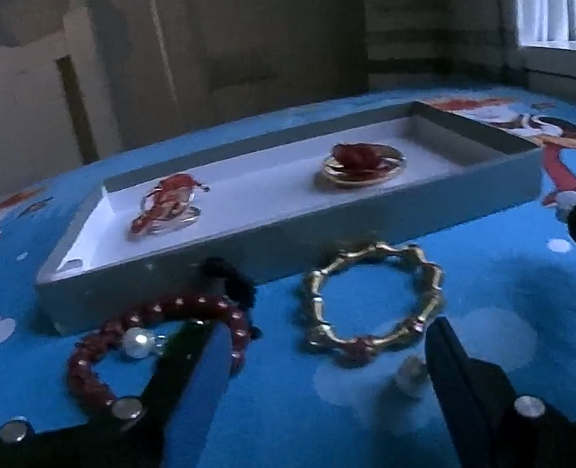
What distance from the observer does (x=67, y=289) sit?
0.18 metres

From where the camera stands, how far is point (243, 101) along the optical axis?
1015 millimetres

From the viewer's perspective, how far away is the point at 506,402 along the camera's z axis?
0.07 m

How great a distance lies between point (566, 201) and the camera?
0.14 m

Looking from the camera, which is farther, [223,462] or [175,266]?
[175,266]

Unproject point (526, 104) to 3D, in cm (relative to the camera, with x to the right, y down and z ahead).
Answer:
(28.7, -15.9, 42.4)

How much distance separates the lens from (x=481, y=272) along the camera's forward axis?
174 millimetres

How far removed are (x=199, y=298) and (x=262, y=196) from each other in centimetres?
12.5

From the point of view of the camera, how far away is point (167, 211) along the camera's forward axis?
0.28 metres

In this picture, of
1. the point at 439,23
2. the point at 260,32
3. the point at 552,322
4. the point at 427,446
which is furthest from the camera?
the point at 260,32

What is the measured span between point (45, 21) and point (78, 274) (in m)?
1.02

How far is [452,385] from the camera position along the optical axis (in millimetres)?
84

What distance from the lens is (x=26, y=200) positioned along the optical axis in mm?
453

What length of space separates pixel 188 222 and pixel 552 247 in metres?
0.23

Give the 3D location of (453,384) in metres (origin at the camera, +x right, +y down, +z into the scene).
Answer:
(0.037, 0.034, 0.083)

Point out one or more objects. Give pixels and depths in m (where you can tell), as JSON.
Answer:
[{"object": "gold bracelet", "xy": [372, 301]}, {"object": "loose pearl", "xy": [409, 375], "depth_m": 0.128}]

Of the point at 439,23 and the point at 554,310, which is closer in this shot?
the point at 554,310

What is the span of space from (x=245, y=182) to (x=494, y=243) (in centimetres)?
20.3
